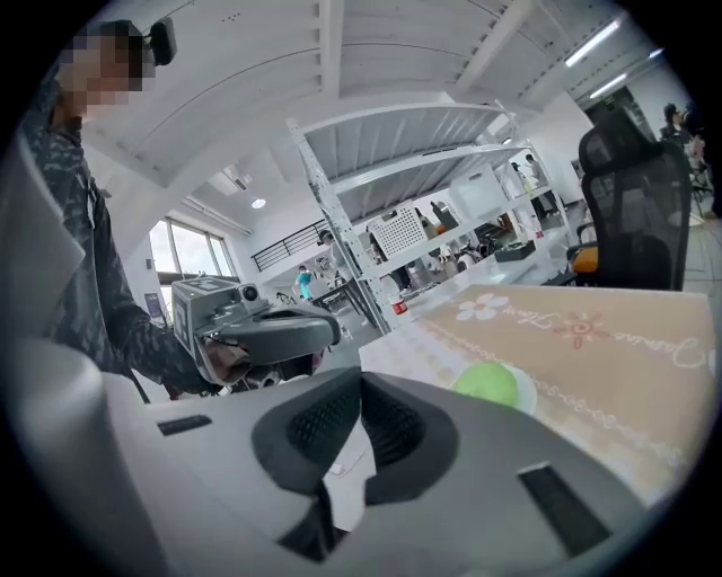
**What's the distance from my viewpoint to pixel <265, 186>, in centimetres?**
504.1

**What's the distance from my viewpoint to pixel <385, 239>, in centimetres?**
82.8

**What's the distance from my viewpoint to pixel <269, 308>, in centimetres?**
18.8

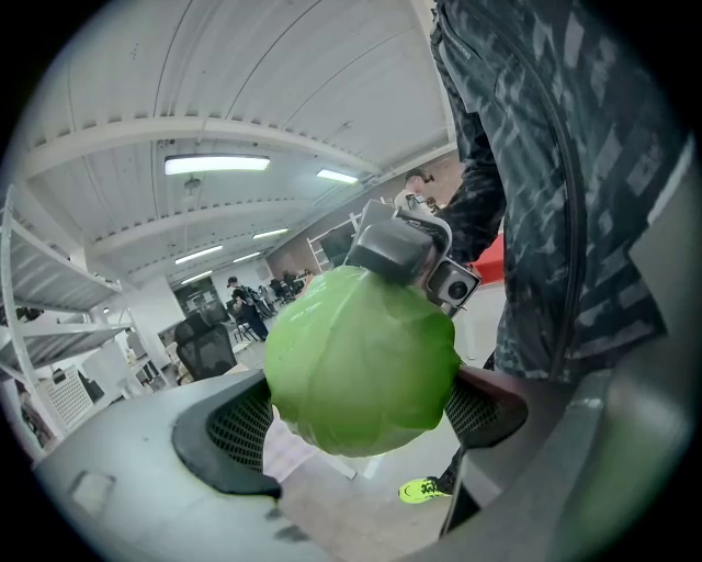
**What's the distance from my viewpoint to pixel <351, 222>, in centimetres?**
452.8

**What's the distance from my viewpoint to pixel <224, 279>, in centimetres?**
498.4

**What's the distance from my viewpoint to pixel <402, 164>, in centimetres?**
355.3

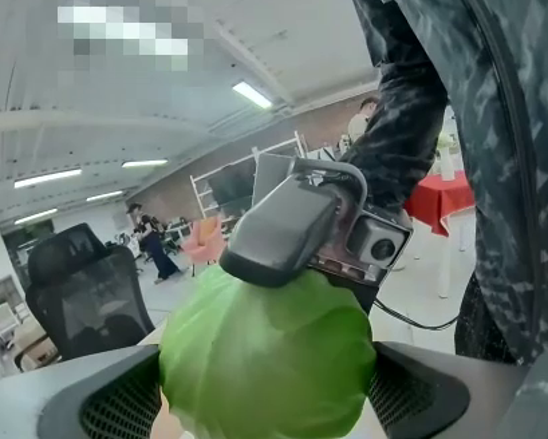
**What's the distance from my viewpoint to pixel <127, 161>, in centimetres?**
383.4

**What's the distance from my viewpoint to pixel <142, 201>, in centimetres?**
561.1

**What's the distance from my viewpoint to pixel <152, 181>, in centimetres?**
553.1

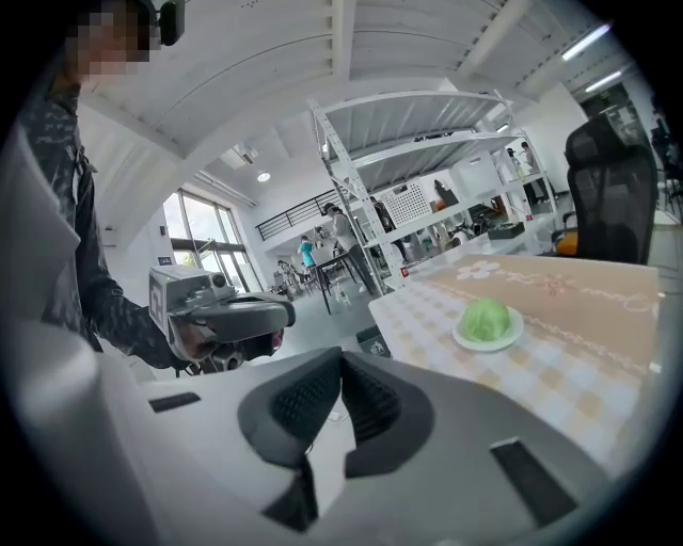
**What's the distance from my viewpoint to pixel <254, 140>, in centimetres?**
387.7

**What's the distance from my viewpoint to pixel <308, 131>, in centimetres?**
470.6

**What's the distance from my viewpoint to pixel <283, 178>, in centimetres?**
588.4

